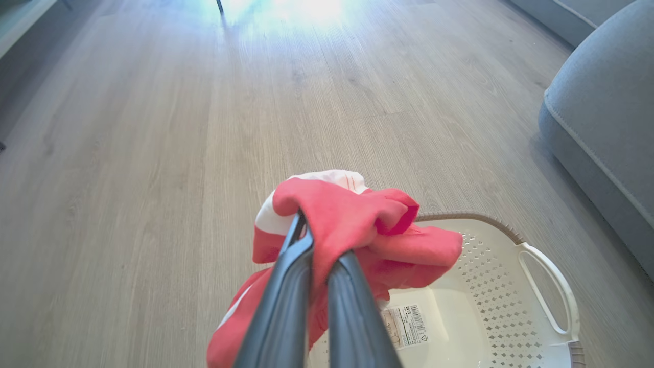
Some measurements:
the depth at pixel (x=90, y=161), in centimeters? Around 61.4 cm
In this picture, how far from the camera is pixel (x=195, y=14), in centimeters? Around 99.2 cm
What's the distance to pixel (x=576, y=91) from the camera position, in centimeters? Around 43.3 cm
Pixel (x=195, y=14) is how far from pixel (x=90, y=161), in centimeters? Around 72.9 cm
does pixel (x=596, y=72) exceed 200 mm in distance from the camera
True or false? True
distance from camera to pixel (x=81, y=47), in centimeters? Around 90.3 cm
